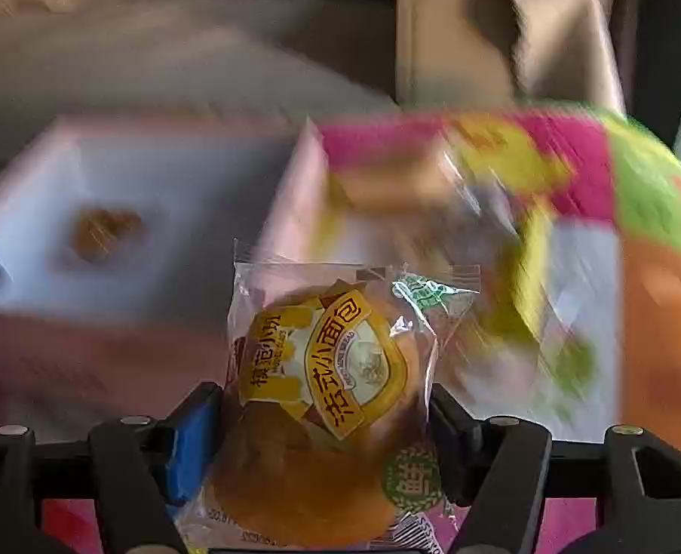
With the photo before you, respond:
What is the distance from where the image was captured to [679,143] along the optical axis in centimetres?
120.0

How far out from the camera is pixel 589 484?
8.5cm

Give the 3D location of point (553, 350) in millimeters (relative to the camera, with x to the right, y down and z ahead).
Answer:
(121, 42, 303)

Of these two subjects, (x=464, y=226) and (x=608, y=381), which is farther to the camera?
(x=464, y=226)

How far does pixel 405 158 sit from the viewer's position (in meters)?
0.377

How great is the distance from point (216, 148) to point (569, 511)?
31.4 cm

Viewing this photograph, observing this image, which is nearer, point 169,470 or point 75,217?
point 169,470

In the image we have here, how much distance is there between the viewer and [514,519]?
0.216 feet

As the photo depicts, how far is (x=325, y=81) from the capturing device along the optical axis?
31.47 inches

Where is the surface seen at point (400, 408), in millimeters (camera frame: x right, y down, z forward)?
(13, 28, 119)

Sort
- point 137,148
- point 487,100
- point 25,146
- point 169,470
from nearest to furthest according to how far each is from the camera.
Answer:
1. point 169,470
2. point 137,148
3. point 487,100
4. point 25,146

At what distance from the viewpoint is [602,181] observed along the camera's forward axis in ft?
1.426

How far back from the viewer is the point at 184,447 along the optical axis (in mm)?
96

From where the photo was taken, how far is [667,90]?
108.4 cm

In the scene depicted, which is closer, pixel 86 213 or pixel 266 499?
pixel 266 499

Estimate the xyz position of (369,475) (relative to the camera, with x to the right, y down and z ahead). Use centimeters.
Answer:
(0.7, 4.3, 11.6)

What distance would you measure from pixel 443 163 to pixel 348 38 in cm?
65.7

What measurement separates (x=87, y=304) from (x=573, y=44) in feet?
2.006

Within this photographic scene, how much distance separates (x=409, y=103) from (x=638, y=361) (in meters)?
0.550

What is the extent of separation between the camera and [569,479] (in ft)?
0.286

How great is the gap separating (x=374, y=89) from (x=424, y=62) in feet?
0.312

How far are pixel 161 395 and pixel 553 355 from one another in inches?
8.24

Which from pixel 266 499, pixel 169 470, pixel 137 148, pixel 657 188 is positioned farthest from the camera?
pixel 657 188
